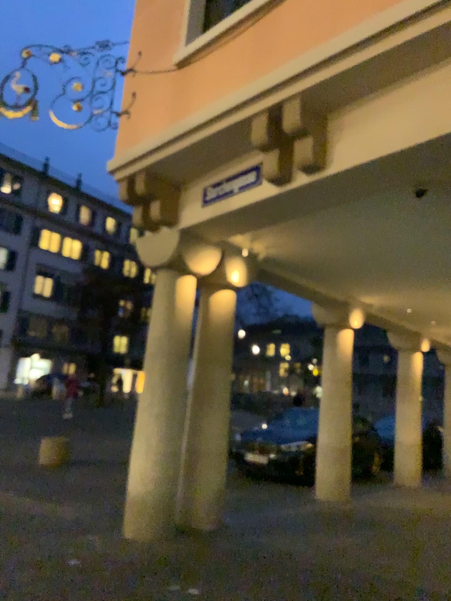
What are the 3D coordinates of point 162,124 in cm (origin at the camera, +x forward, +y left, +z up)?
(483, 59, 161)

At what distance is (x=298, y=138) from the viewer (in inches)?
146

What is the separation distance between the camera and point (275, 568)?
4152mm

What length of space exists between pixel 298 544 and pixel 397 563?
88 cm

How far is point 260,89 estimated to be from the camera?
3.69 m

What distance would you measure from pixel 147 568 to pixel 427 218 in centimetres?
372

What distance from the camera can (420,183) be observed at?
372cm

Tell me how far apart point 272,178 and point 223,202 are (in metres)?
0.75

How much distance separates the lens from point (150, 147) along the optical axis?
481 cm

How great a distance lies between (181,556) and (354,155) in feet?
11.6

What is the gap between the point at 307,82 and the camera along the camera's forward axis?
342 cm

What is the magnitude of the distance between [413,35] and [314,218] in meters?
1.81

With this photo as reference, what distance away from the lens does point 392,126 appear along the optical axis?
10.8 ft

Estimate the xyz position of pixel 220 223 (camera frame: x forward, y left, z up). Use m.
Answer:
(4.80, 0.04, 0.67)

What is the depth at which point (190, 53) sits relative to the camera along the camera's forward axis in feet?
15.6

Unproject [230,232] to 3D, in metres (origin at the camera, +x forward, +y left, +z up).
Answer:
(4.93, -0.05, 0.60)

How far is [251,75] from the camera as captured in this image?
12.8 feet
